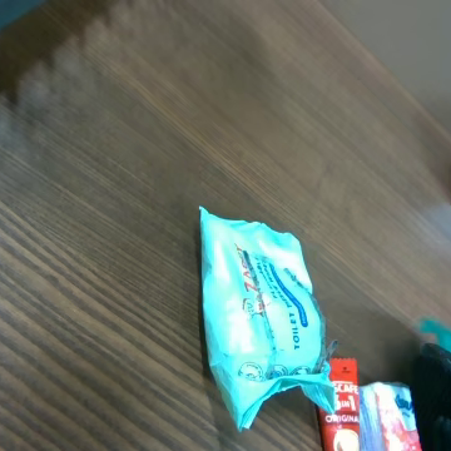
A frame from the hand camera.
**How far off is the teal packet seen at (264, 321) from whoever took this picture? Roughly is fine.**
around 21 centimetres

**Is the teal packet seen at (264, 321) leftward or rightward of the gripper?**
right

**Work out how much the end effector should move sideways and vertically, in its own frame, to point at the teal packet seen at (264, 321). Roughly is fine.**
right 3 centimetres, down 6 centimetres

